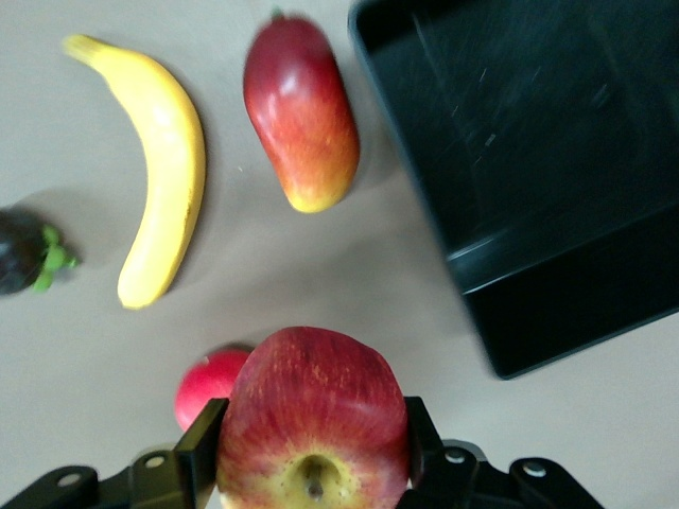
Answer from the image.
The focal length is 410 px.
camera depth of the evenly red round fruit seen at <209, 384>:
31.7 cm
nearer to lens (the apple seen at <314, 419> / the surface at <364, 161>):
the apple seen at <314, 419>
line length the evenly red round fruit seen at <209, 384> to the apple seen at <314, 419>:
21.9 cm
